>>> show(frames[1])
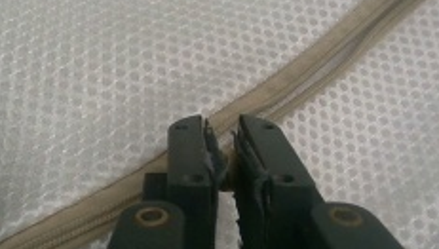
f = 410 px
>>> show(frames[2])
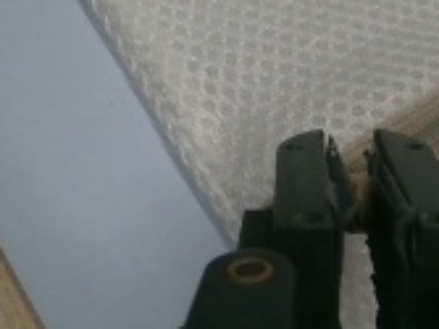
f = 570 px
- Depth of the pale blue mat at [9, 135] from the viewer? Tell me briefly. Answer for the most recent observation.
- Close to 14.0 centimeters.
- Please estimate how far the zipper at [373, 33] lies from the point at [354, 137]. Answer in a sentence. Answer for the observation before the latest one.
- The distance is about 3.9 centimeters.
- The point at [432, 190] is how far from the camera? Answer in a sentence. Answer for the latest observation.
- The point at [432, 190] sits about 7.7 centimeters away.
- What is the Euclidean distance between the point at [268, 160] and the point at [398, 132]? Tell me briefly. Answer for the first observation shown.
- Estimated: 6.9 centimeters.
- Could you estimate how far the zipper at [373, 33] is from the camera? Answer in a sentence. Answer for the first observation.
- It's roughly 14.3 centimeters from the lens.
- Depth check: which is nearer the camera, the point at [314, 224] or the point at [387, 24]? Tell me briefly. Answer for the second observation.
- Should be the point at [314, 224].
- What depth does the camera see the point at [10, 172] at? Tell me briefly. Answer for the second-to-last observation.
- Maybe 10.2 centimeters.
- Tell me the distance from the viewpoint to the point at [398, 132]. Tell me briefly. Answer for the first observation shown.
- Somewhere near 13.2 centimeters.
